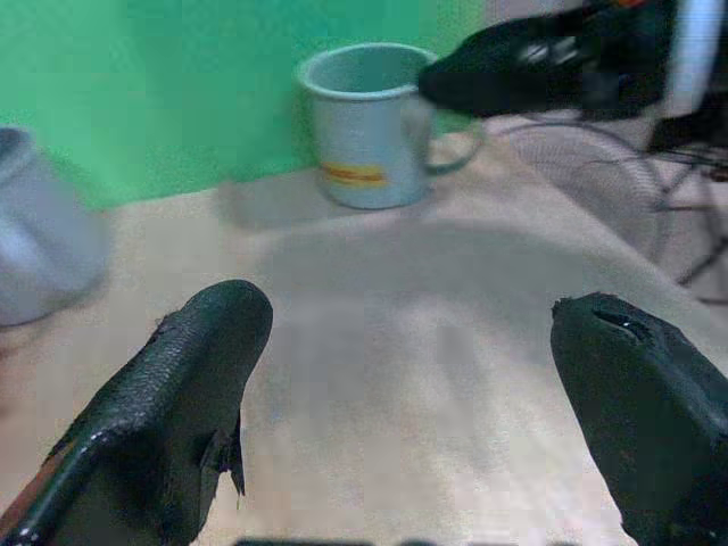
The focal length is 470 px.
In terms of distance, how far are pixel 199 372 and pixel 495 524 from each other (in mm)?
148

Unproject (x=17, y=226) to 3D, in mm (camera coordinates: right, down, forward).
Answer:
(-169, -22, 223)

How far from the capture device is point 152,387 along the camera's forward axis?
0.064 meters

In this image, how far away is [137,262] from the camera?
0.972ft

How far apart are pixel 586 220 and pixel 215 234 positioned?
0.795 feet

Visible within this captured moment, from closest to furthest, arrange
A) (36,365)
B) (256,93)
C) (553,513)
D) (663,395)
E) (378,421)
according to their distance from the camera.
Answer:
(663,395) → (553,513) → (378,421) → (36,365) → (256,93)

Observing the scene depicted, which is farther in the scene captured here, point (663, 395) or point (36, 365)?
point (36, 365)

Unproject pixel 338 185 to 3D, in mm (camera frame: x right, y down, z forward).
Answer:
(-20, -59, 313)

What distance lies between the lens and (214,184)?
34.9 centimetres

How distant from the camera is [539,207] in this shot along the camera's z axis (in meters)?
0.309

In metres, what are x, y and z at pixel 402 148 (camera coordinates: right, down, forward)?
(0.022, -0.078, 0.291)

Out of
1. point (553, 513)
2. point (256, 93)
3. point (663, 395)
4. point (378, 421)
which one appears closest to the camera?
point (663, 395)

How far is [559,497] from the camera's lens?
0.177 meters

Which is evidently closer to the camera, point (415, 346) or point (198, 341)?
point (198, 341)

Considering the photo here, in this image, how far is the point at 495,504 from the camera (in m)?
0.178

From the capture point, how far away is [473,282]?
264 millimetres

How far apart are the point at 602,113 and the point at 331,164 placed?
16.3cm

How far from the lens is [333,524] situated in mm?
177

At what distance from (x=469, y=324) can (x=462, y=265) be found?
0.149ft

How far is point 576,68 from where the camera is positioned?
184 millimetres

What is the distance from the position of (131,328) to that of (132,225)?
95 mm

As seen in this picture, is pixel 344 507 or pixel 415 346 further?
pixel 415 346

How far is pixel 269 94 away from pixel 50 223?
15.8 cm
